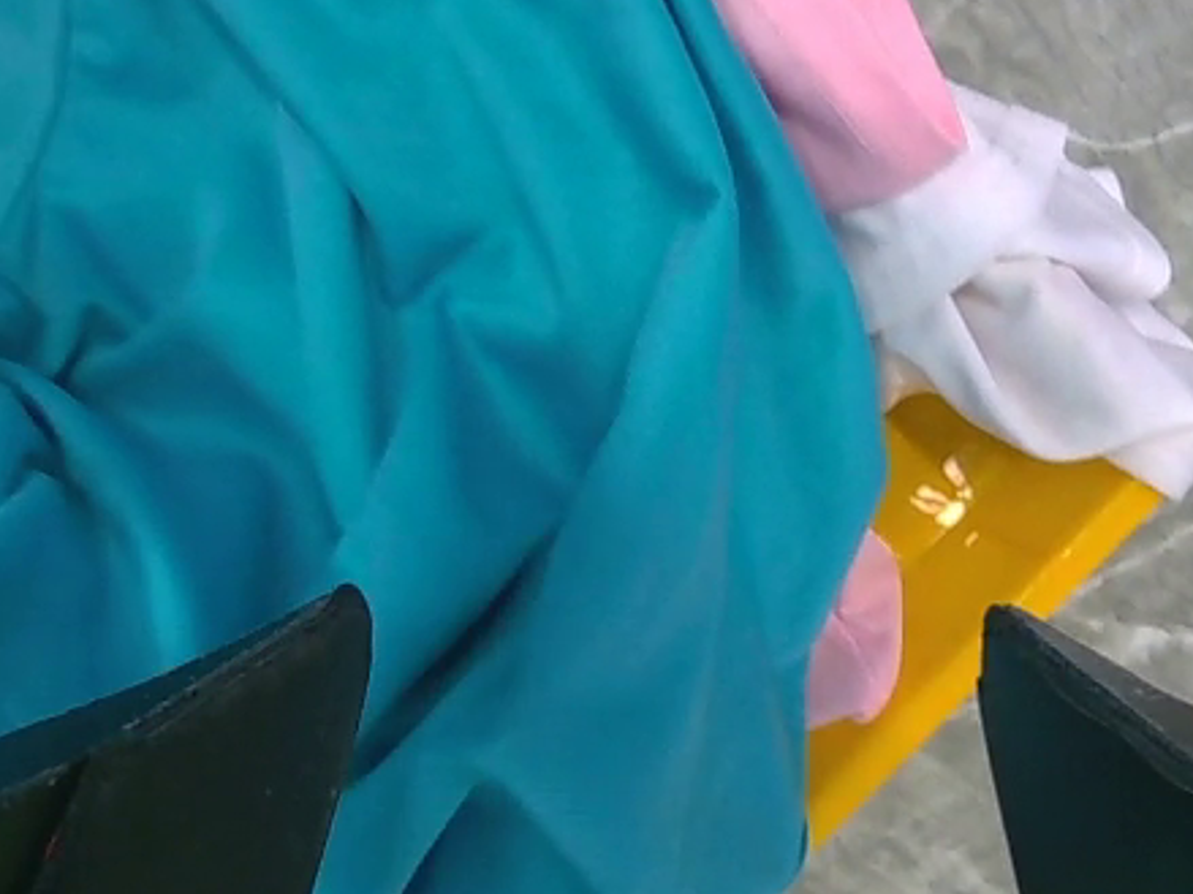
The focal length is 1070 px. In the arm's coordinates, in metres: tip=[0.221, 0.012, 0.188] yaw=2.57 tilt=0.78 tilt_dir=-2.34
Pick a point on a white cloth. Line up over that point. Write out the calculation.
White cloth: pixel (1009, 275)
Spot straight below the gripper: (623, 542)
Error right in the picture ~ 0.101 m
Error up in the picture ~ 0.059 m
Picture right, in the arm's axes = (cos(yaw), sin(yaw)) = (cos(2.57), sin(2.57)) = (-0.841, 0.541)
Picture up, in the arm's axes = (-sin(yaw), cos(yaw)) = (-0.541, -0.841)
Move = error right * picture right + error up * picture up = 0.101 * (-0.841, 0.541) + 0.059 * (-0.541, -0.841) = (-0.117, 0.005) m
New position = tip + move = (0.221, 0.012) + (-0.117, 0.005) = (0.104, 0.017) m
Length of the move = sqrt((-0.117)**2 + 0.005**2) = 0.117 m
Lined up before moving (within 0.02 m)? 0.117 >= 0.02, so no
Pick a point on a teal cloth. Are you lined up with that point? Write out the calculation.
Teal cloth: pixel (332, 218)
Spot straight below the gripper: (623, 542)
Error right in the picture ~ -0.060 m
Error up in the picture ~ 0.068 m
Picture right, in the arm's axes = (cos(yaw), sin(yaw)) = (cos(2.57), sin(2.57)) = (-0.841, 0.541)
Picture up, in the arm's axes = (-sin(yaw), cos(yaw)) = (-0.541, -0.841)
Move = error right * picture right + error up * picture up = -0.060 * (-0.841, 0.541) + 0.068 * (-0.541, -0.841) = (0.014, -0.090) m
New position = tip + move = (0.221, 0.012) + (0.014, -0.090) = (0.235, -0.078) m
Length of the move = sqrt(0.014**2 + (-0.090)**2) = 0.091 m
Lined up (within 0.02 m)? 0.091 >= 0.02, so no
